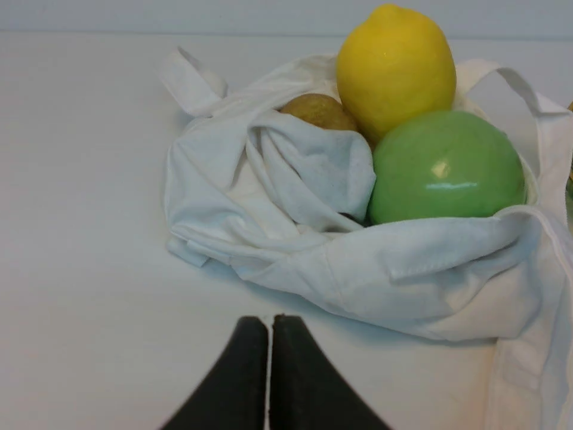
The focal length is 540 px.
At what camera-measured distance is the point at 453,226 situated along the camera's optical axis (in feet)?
0.78

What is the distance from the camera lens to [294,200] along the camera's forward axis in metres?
0.28

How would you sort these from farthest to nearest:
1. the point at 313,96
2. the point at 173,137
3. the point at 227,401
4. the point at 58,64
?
1. the point at 58,64
2. the point at 173,137
3. the point at 313,96
4. the point at 227,401

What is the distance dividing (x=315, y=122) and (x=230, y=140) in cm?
4.9

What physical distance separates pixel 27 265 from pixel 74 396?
0.317 feet

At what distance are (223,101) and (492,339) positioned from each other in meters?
0.21

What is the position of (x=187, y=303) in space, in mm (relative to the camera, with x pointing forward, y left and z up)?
(295, 55, -49)

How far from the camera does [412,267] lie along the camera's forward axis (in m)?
0.24

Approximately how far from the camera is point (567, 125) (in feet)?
1.03

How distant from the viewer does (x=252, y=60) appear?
1.704ft

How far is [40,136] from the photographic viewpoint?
407mm

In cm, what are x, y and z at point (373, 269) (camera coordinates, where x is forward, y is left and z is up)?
(24.3, -3.9, -2.4)

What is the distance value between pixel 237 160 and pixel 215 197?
0.093ft

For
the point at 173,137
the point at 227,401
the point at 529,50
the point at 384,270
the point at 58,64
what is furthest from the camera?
the point at 529,50

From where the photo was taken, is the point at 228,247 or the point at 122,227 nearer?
the point at 228,247

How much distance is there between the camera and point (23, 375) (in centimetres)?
25.6

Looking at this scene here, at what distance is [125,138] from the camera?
16.13 inches

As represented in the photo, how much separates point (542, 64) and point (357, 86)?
12.98 inches

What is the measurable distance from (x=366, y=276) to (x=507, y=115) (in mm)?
286

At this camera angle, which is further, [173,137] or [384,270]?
[173,137]

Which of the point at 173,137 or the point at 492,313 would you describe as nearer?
the point at 492,313

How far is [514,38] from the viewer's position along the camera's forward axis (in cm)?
57.8

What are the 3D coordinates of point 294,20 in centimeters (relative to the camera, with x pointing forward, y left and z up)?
(55.4, -0.8, 19.9)
